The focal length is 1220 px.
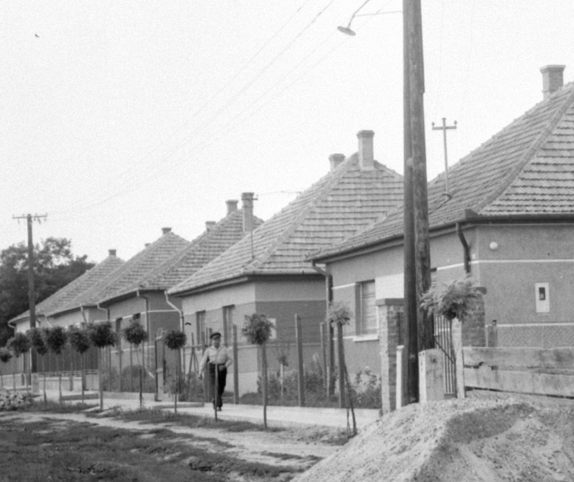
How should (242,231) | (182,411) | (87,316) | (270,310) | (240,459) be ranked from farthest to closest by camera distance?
(87,316) → (242,231) → (270,310) → (182,411) → (240,459)

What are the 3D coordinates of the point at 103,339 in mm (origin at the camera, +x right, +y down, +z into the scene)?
(-6421, 3475, 43530)

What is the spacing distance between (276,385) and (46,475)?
59.4 ft

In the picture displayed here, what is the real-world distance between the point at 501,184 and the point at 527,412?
15.1 m

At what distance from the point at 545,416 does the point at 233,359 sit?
70.8 feet

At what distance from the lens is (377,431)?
11982 mm

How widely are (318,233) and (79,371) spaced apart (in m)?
22.9

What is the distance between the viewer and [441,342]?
20.1 metres

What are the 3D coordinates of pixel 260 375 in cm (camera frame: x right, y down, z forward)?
(-77, 384, 3491)

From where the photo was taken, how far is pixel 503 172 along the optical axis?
27124 millimetres

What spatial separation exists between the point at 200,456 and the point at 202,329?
27083 millimetres

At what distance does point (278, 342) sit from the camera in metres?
33.4

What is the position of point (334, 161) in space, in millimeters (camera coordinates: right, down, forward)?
(2006, -3345, 51361)

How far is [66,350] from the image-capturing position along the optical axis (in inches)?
2491

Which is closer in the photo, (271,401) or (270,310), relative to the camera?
(271,401)

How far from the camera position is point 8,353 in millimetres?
65020

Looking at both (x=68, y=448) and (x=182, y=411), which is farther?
(x=182, y=411)

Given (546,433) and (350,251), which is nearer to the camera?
(546,433)

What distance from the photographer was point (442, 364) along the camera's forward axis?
61.9 feet

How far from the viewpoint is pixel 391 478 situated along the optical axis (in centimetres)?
1061

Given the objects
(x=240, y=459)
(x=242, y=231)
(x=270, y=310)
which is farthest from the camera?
(x=242, y=231)

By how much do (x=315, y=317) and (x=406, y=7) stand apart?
19196 millimetres

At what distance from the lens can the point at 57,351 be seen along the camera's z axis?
162ft
